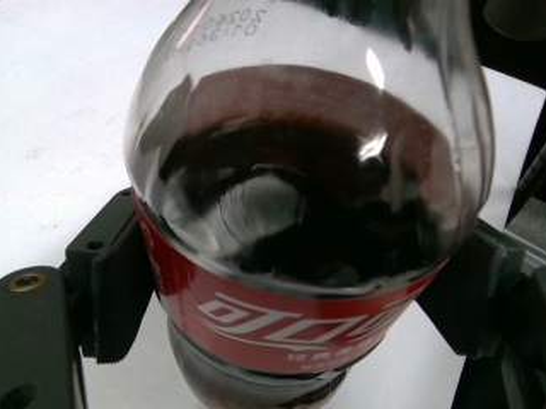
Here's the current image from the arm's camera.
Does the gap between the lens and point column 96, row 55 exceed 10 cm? Yes
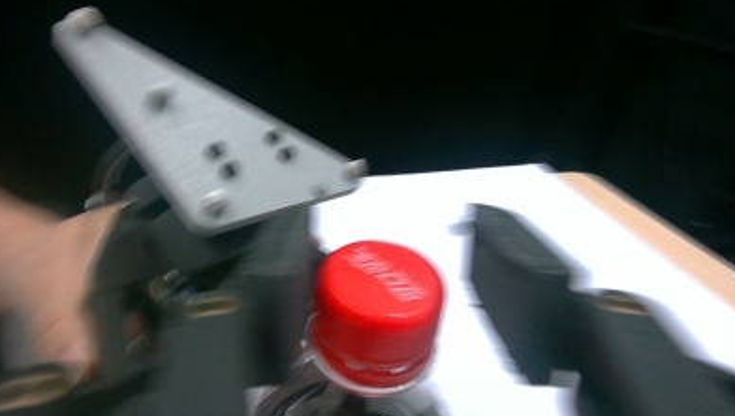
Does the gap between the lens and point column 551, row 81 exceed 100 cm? Yes
